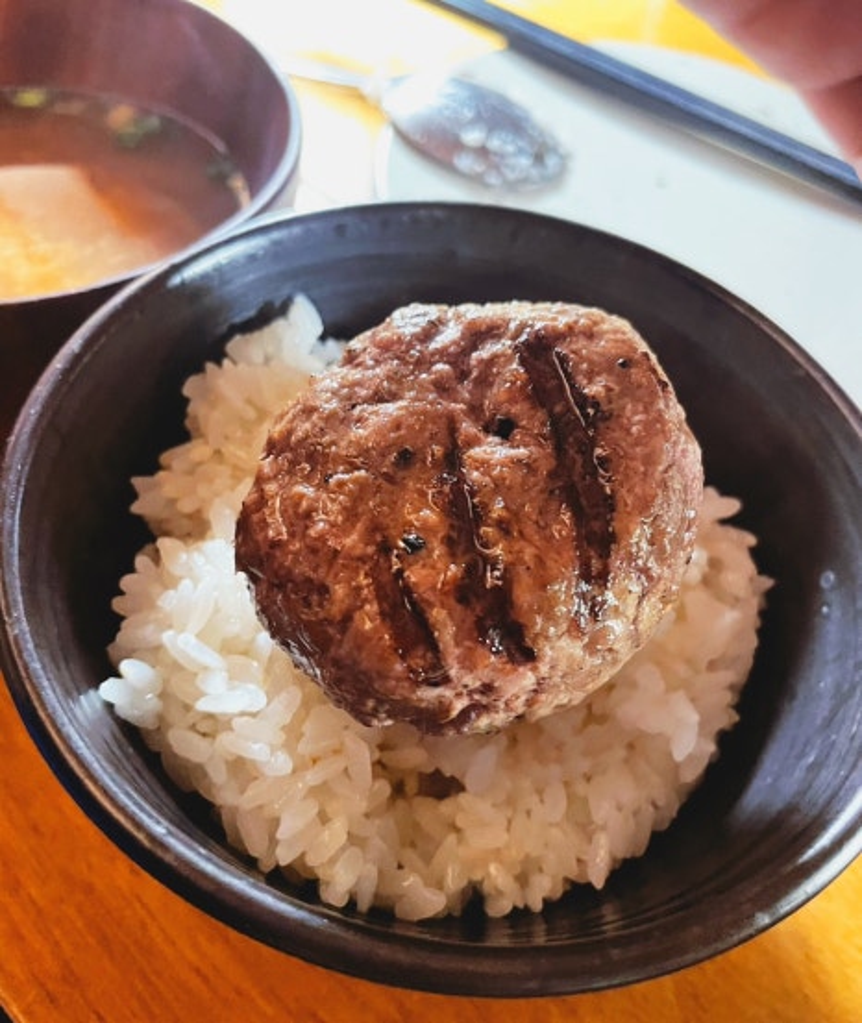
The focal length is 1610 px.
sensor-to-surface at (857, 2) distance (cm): 30.1
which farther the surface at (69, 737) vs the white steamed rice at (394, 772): white steamed rice at (394, 772)
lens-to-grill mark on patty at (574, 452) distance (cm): 23.9
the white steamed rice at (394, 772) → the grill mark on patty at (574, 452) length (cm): 6.2
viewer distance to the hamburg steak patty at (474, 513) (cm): 23.3
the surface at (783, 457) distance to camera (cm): 28.1
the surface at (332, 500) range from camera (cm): 23.5
